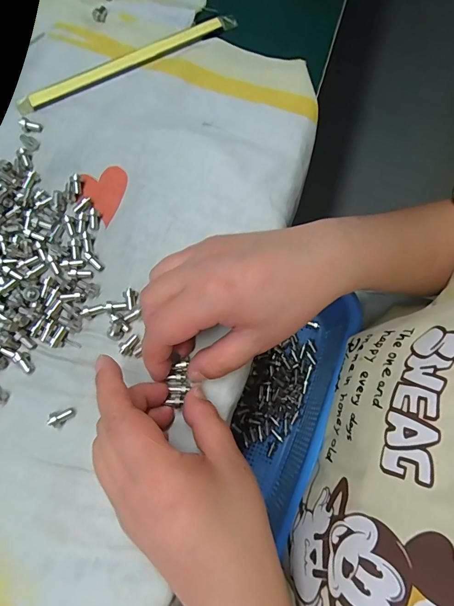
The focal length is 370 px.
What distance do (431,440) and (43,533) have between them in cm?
23.0

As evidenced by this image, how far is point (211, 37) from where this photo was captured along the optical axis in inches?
12.53

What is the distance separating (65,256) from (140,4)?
0.803 ft

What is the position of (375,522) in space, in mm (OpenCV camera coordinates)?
(77, 113, 189)

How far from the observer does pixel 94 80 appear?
1.000ft

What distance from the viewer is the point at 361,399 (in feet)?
0.783

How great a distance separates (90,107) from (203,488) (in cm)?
29.2

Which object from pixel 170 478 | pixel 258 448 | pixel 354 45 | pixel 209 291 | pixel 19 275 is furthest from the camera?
pixel 354 45

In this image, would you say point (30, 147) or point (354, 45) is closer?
point (30, 147)

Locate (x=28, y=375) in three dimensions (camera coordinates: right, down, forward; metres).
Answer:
(-0.133, 0.048, 0.245)

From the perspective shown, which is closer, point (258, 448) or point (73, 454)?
point (73, 454)

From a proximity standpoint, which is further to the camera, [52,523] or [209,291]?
[52,523]

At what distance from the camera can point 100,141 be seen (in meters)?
0.291

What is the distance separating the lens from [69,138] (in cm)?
29.1

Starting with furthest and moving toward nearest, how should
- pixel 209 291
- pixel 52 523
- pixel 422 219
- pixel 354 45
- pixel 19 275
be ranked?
pixel 354 45 → pixel 422 219 → pixel 19 275 → pixel 52 523 → pixel 209 291

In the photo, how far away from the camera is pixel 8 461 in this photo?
23.1 cm

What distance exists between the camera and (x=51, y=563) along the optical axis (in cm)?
21.7

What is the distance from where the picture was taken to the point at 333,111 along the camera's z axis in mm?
1365

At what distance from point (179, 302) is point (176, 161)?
0.453ft

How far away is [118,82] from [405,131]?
1478 millimetres

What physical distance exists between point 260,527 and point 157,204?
22.2 centimetres

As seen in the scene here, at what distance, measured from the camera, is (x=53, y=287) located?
0.256 metres

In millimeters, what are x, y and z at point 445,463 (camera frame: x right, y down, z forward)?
(108, 79, 181)
